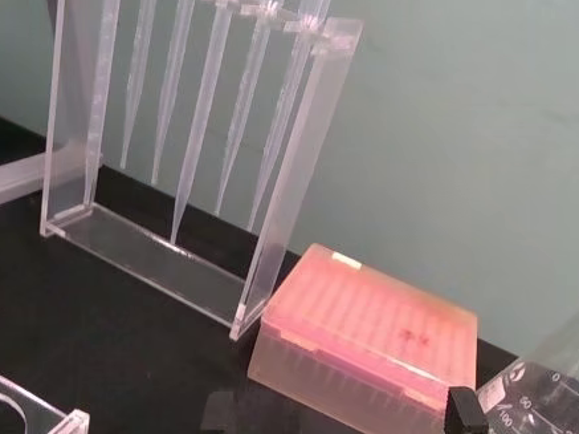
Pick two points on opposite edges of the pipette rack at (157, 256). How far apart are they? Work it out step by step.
Actual span ≈ 15.8 cm
Opposite edges: (51, 86), (311, 175)
Span in the image = √((311 − 51)² + (175 − 86)²) = 275 px
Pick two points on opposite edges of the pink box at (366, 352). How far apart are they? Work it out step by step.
Actual span ≈ 9.4 cm
Opposite edges: (335, 419), (401, 281)
Span in the image = √((401 − 335)² + (419 − 281)²) = 153 px
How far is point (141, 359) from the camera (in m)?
0.286
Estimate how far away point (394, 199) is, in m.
0.700
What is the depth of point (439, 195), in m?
0.675
